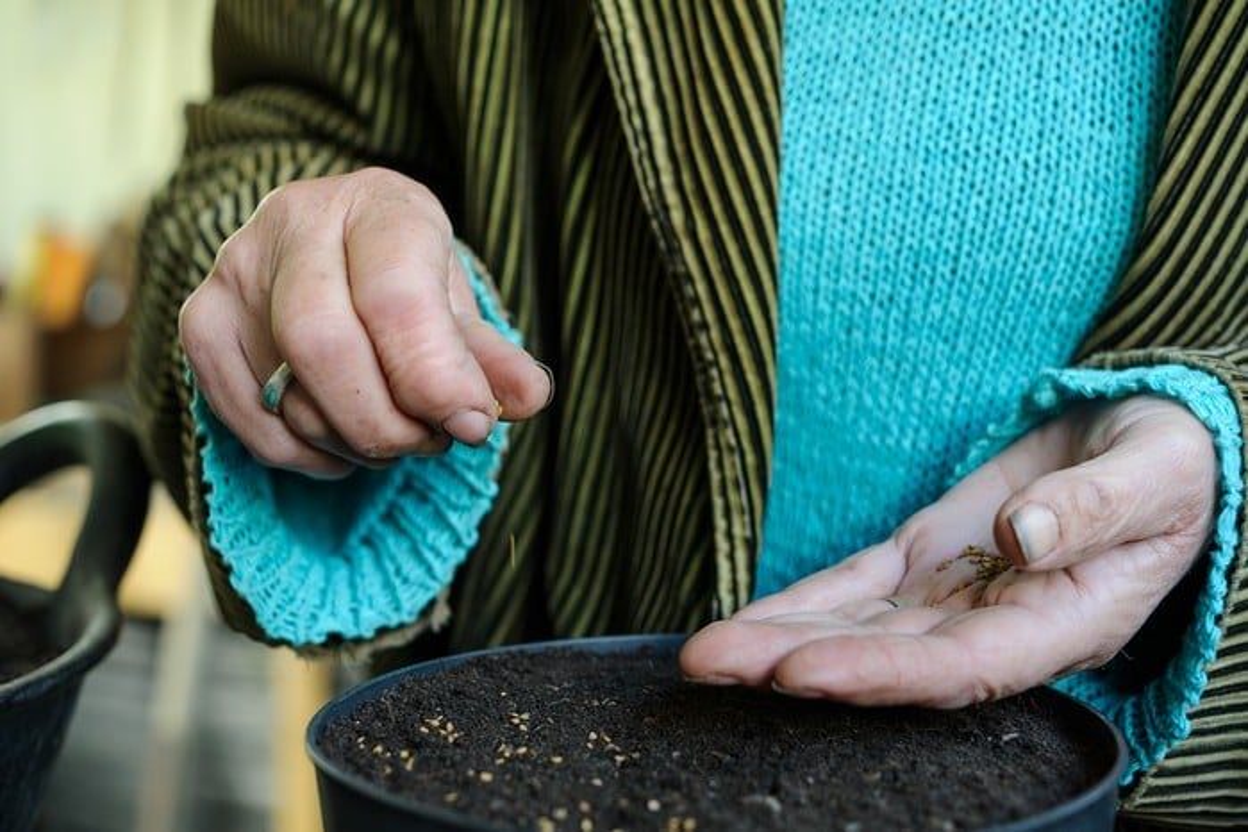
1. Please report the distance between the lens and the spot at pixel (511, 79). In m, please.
About 0.616 meters from the camera.
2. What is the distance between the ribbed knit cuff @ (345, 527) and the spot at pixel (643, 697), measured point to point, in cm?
Close to 13.8 centimeters.
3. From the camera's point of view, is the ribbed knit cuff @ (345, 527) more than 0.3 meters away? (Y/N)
Y
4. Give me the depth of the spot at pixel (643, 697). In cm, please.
49.0 centimeters from the camera.
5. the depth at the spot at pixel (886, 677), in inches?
I'd say 17.3 inches.
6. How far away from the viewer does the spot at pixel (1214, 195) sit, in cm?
Somewhere near 55.4 centimeters.
